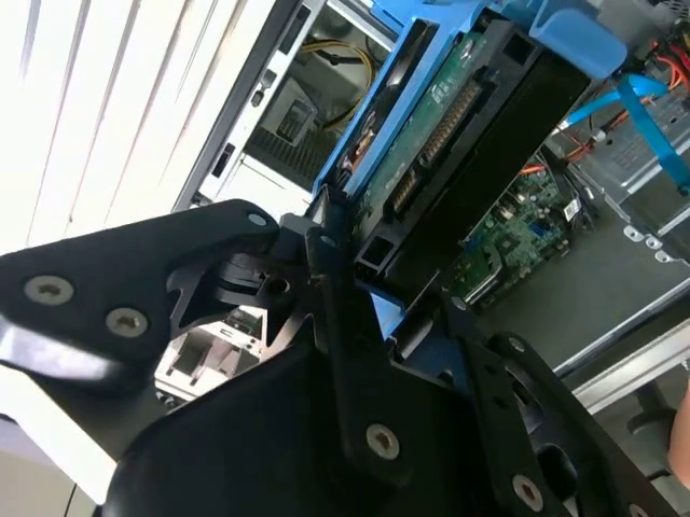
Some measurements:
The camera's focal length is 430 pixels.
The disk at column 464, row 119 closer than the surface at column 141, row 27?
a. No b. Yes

b. Yes

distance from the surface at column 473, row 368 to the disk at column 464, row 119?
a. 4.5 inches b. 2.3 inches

b. 2.3 inches

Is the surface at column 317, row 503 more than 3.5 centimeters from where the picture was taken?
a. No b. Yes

b. Yes

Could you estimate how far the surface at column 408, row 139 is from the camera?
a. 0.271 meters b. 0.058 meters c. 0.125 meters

c. 0.125 meters

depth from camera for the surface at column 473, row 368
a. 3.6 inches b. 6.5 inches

a. 3.6 inches

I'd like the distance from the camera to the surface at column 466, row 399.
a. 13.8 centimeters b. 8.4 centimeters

b. 8.4 centimeters

